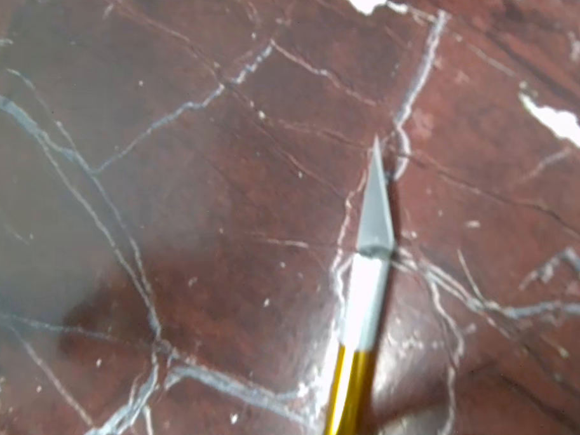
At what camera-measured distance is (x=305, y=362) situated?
107mm

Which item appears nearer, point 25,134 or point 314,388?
point 314,388

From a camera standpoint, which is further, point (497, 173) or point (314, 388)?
point (314, 388)

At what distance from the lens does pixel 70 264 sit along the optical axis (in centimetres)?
14.9

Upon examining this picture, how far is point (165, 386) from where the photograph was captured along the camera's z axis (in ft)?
0.430

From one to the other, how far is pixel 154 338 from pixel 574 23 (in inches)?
5.03

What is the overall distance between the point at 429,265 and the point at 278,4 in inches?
2.65

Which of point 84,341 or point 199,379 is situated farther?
point 84,341

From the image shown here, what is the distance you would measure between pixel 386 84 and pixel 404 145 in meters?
0.013

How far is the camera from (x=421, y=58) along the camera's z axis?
9.1 cm

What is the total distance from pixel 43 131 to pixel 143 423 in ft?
0.294

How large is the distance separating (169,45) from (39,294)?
8.9 centimetres

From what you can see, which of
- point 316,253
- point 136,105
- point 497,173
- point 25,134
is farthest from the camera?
point 25,134

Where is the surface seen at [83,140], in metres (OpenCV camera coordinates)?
(-0.059, -0.020, 0.143)

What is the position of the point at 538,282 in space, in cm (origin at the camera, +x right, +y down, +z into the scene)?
(5.1, 1.2, 7.9)

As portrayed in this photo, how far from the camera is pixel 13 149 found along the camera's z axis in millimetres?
159

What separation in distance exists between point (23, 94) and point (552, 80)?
153mm

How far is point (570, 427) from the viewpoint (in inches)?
3.00

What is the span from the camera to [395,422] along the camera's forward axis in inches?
3.76

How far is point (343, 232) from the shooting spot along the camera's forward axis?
0.331ft

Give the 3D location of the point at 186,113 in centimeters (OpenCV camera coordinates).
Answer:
(-2.6, -2.5, 12.3)

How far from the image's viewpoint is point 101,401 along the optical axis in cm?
14.5

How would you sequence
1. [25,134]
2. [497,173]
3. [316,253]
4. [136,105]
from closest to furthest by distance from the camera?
[497,173]
[316,253]
[136,105]
[25,134]
